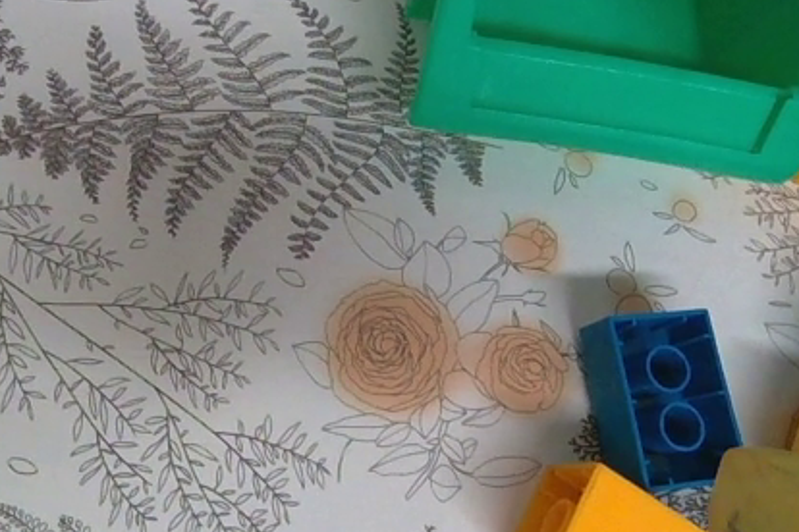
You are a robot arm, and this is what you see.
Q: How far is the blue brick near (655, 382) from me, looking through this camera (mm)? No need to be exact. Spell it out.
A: two hundred eight millimetres
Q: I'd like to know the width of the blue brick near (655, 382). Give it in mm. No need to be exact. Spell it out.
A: thirty-six millimetres
